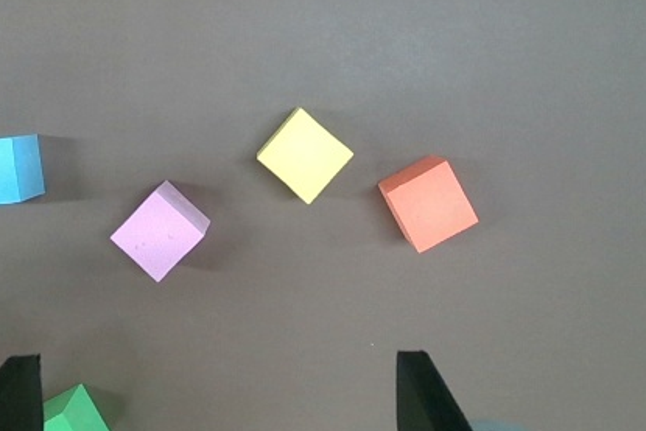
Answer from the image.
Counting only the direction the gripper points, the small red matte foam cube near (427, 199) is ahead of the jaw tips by 36.3 cm.
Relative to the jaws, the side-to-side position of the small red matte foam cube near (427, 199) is 16.2 cm right.
